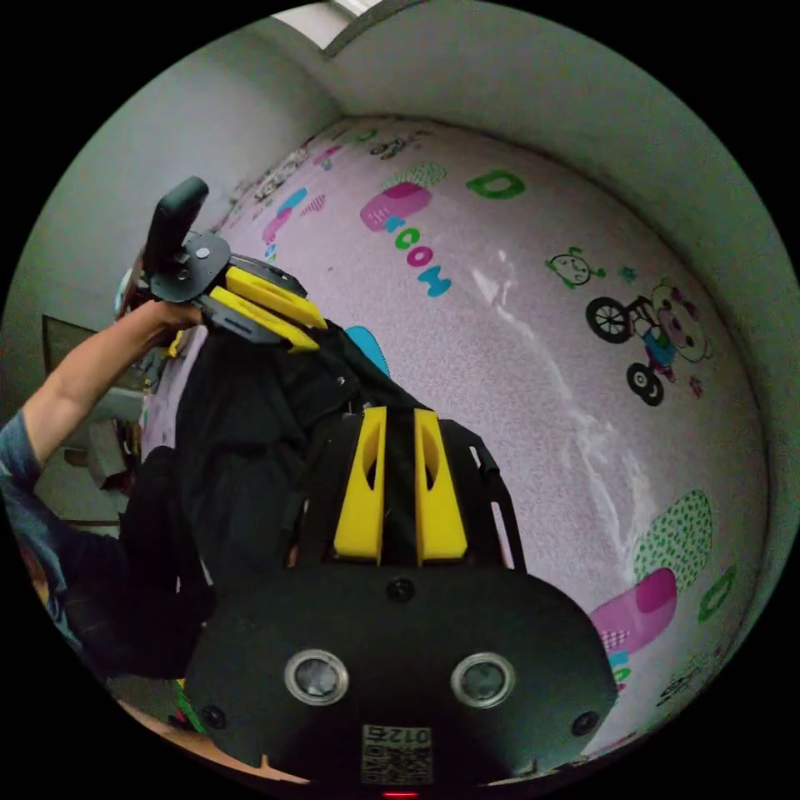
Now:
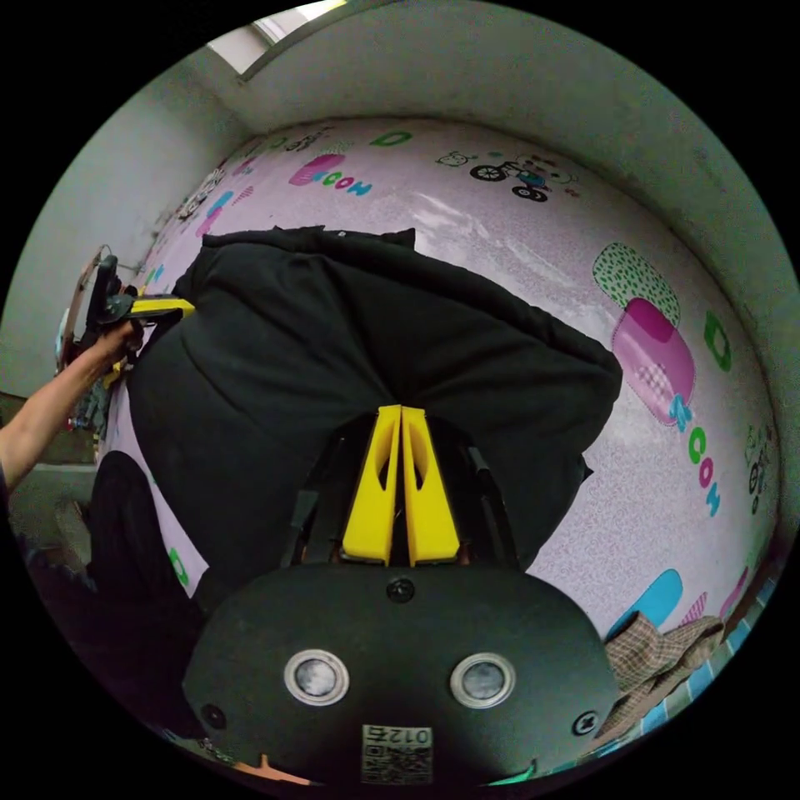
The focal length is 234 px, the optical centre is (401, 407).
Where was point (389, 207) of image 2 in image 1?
[461, 346]
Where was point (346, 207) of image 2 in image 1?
[411, 310]
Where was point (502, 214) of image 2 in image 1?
[593, 422]
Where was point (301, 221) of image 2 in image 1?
[356, 304]
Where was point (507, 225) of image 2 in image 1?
[588, 445]
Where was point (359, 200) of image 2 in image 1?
[429, 305]
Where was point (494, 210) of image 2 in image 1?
[587, 410]
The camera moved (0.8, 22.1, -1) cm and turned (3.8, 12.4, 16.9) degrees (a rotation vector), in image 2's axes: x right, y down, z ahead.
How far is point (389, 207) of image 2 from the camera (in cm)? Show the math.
Match in image 1: (461, 346)
Lens distortion: too large to triangulate
Depth by eye ≈ 25.7 cm
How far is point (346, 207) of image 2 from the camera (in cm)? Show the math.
Match in image 1: (411, 310)
Lens distortion: too large to triangulate
Depth by eye ≈ 27.7 cm
